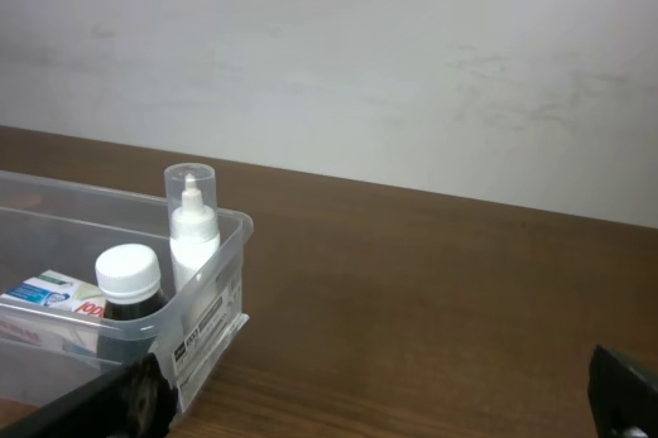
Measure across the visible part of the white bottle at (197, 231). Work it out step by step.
True size ≈ 3.0 cm
Edges: (171, 231), (219, 231)
Apparent size = 219 − 171 = 48 px
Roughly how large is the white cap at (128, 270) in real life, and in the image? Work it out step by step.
True size ≈ 3.4 cm
Edges: (128, 244), (128, 303)
Apparent size = 303 − 244 = 59 px
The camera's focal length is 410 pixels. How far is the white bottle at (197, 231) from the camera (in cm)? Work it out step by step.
Distance from the camera = focal length × true size / apparent size = 410 × 3.0 / 48 = 25.6 cm
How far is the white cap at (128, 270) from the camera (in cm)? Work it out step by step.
Distance from the camera = focal length × true size / apparent size = 410 × 3.4 / 59 = 23.6 cm
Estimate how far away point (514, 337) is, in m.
0.36
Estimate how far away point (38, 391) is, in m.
0.26
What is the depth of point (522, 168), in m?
0.59
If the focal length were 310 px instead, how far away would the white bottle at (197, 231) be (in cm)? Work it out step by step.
Distance from the camera = focal length × true size / apparent size = 310 × 3.0 / 48 = 19.4 cm
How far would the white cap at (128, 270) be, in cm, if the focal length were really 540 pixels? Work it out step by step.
Distance from the camera = focal length × true size / apparent size = 540 × 3.4 / 59 = 31.1 cm
